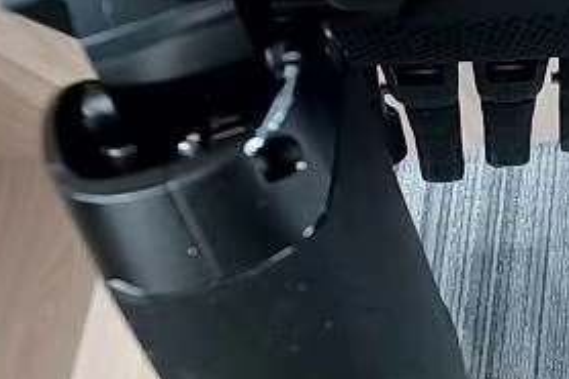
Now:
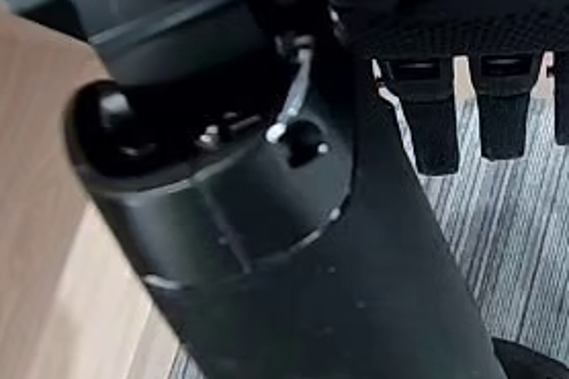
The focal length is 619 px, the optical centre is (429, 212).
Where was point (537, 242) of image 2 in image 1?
[539, 283]
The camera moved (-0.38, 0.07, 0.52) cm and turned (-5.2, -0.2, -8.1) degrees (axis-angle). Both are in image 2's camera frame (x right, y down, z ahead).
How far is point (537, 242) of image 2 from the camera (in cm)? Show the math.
Same point in image 1: (539, 283)
Lens distortion: small
Corrected for the turn = (539, 283) rotated by (5.2, 0.2, 8.1) degrees = (533, 242)
Disparity in x = 533 − 537 = -4 px, too small to triangulate
Estimated depth ≈ 60.5 cm
